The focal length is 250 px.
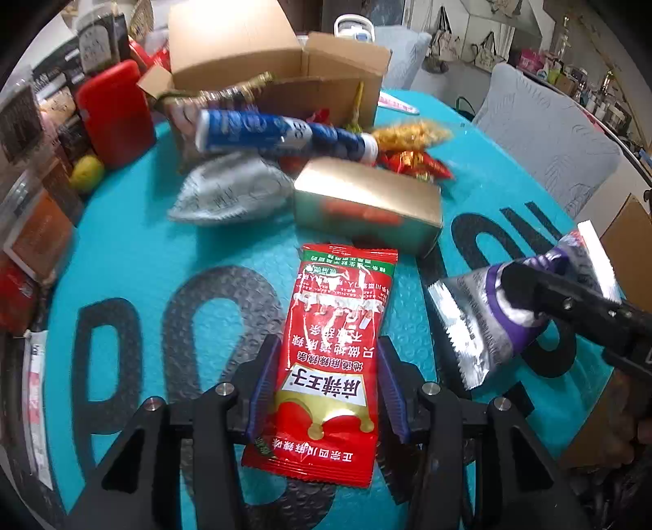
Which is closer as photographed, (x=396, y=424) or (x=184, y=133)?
(x=396, y=424)

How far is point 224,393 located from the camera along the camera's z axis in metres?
0.074

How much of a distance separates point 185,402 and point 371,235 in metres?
0.149

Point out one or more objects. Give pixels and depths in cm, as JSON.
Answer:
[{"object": "blue tube", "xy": [285, 136], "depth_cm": 14.9}, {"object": "gold box", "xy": [366, 208], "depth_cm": 15.2}, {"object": "grey pouch", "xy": [228, 191], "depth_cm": 14.4}, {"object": "open cardboard box", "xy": [277, 69], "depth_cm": 32.9}, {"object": "red snack packet", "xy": [332, 354], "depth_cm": 11.4}, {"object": "teal table mat", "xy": [134, 252], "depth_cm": 16.6}]

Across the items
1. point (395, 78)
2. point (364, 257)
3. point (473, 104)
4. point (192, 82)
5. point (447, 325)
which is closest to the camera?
point (447, 325)

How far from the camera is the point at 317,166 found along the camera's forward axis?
165 mm

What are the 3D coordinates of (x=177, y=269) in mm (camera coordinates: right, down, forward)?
(-107, -5, 159)

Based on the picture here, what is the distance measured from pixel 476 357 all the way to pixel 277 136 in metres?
0.177

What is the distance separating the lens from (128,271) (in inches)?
6.13

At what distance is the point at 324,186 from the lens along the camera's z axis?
15.5 centimetres

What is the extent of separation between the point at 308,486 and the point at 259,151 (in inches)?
7.92

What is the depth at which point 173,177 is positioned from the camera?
8.77 inches

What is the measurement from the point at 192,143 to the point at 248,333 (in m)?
0.144

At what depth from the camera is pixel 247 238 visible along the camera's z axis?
0.579 feet

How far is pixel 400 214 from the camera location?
0.148 m

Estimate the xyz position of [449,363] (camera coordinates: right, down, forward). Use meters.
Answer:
(0.075, 0.053, 0.131)

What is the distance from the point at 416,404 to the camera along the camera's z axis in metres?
0.071

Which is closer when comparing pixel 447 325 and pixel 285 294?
pixel 447 325
